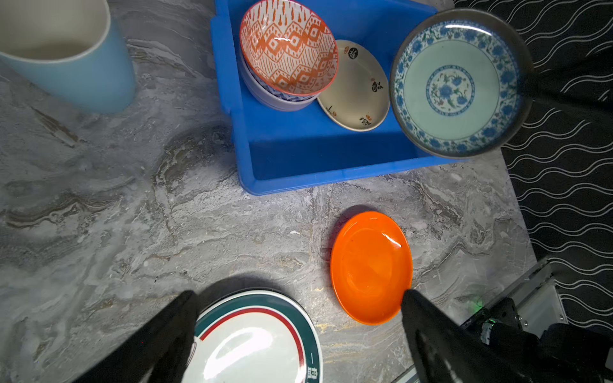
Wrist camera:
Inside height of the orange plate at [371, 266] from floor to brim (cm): 1.2
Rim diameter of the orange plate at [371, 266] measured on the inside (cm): 13.6
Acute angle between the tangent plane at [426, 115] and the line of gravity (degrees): 65
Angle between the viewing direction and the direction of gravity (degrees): 25
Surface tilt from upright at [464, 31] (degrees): 46
